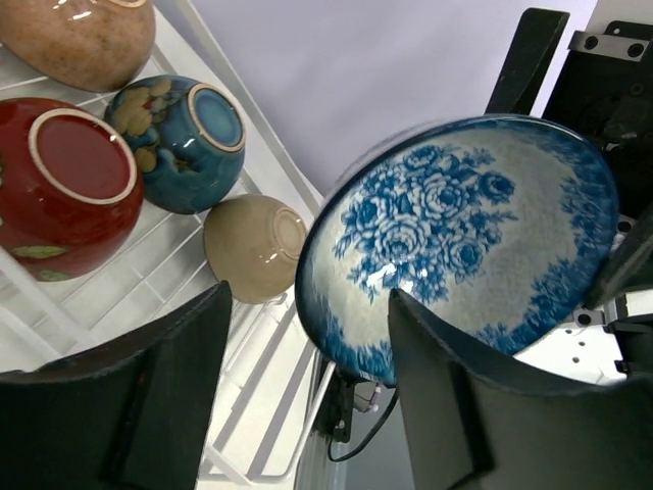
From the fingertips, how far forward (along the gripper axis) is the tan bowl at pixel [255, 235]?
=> 15.4 centimeters.
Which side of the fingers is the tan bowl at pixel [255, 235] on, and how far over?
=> Maybe 5.8 centimeters to the left.
